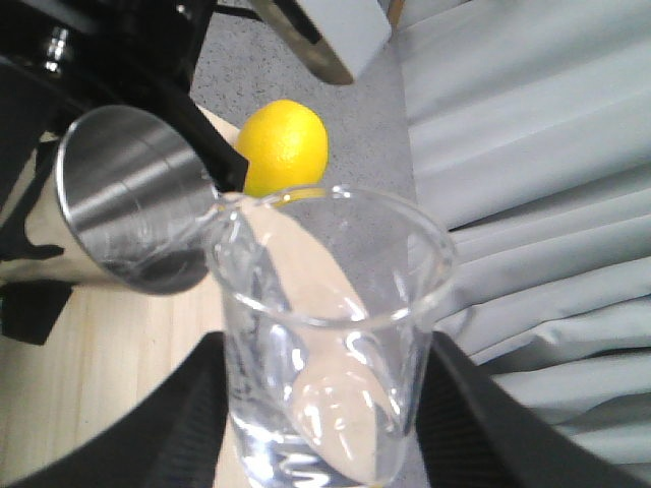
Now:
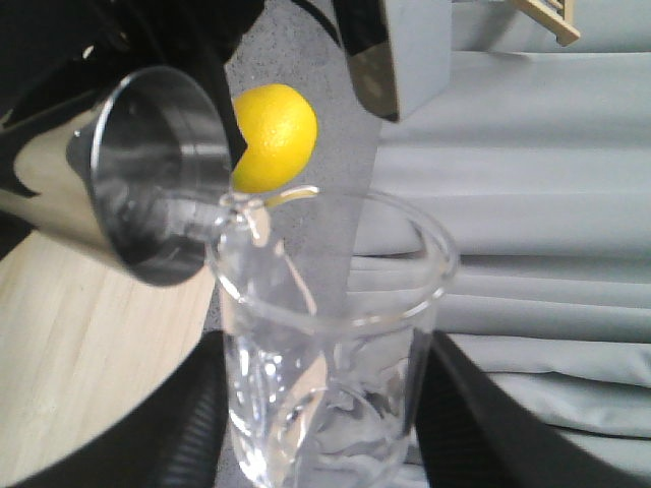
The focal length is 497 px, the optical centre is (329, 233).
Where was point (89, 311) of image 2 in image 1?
[167, 360]
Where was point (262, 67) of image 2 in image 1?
[264, 93]
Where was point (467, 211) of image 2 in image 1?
[518, 158]
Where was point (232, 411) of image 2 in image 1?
moved
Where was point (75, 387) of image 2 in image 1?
hidden
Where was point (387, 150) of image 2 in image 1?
[417, 129]
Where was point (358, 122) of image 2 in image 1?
[379, 111]
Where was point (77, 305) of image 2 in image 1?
[155, 357]
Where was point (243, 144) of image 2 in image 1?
[242, 160]
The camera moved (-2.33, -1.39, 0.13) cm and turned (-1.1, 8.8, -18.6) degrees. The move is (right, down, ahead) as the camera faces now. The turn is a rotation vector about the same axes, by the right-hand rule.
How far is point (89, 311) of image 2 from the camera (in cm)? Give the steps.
In image 1: (167, 360)
Lens distortion: small
Without the rotation = (167, 360) rotated by (1.1, -8.8, 18.6) degrees = (46, 284)
Shift in x = 46 − 89 = -43 px
Pixels from centre = 46 − 329 = -283 px
Depth = (focal length × move right − pixels from centre × move ahead) / shift = (497 × (-2.33) − (-283) × 0.13) / (-43) = (-1158.01 − (-36.79)) / (-43) = -1121.22 / (-43) = 26.1 cm
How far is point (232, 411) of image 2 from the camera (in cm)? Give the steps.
In image 1: it moved, so can't triangulate
Estimated depth ≈ 11.6 cm
